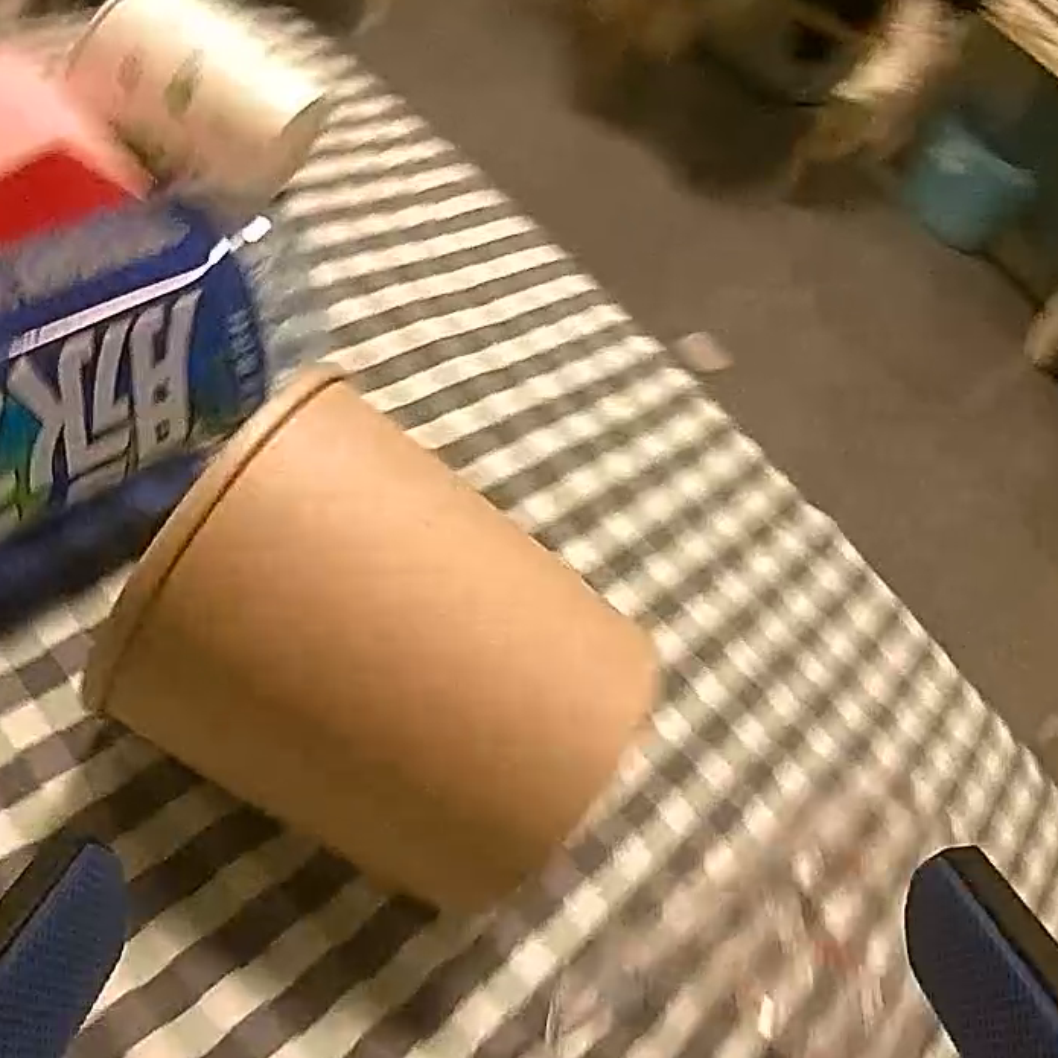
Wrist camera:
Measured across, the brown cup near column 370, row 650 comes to 8.6 centimeters.
